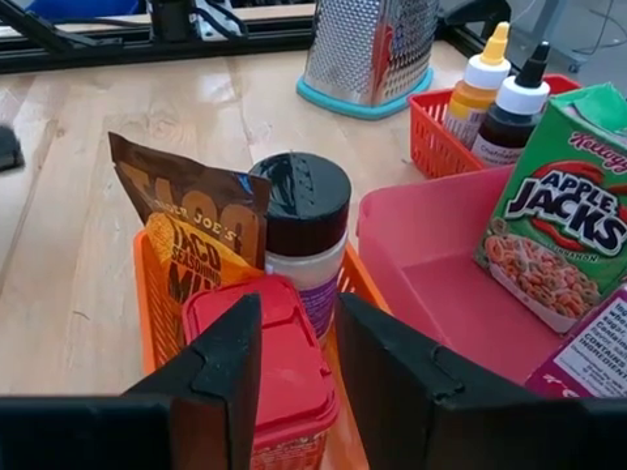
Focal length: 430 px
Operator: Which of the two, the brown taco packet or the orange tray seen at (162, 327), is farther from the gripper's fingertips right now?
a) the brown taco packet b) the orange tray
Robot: b
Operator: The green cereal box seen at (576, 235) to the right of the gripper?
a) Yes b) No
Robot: a
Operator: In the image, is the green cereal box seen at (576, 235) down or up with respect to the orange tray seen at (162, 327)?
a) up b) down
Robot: a
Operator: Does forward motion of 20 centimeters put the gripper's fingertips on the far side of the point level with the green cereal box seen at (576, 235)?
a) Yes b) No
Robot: a
